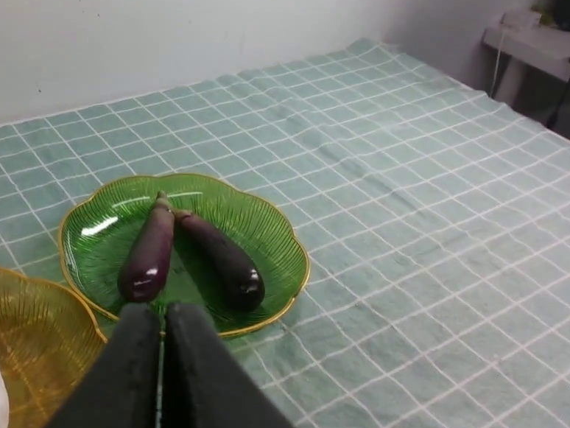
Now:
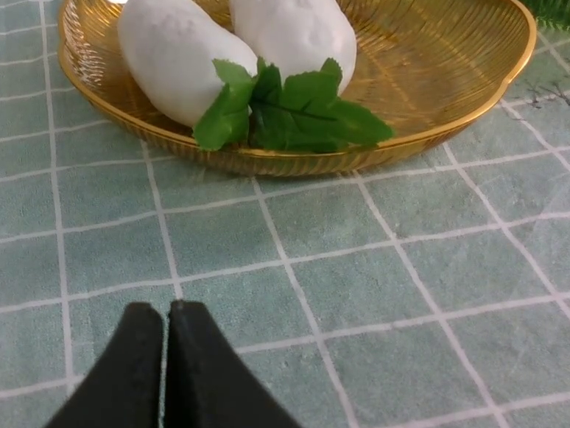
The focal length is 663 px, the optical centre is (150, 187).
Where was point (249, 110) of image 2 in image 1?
out of view
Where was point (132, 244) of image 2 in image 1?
out of view
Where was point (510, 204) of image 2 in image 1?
out of view
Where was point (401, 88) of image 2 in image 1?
[47, 411]
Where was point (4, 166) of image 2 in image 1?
out of view
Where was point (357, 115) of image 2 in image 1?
out of view
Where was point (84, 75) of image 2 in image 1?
out of view
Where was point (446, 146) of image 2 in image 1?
out of view
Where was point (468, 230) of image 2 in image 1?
out of view
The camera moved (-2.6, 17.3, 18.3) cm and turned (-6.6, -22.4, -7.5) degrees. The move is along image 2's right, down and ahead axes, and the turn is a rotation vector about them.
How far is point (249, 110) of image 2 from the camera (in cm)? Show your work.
Match in image 1: out of view, so can't triangulate
Estimated depth ≈ 28.8 cm
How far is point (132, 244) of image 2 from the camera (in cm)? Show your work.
Match in image 1: out of view, so can't triangulate
Estimated depth ≈ 29.6 cm
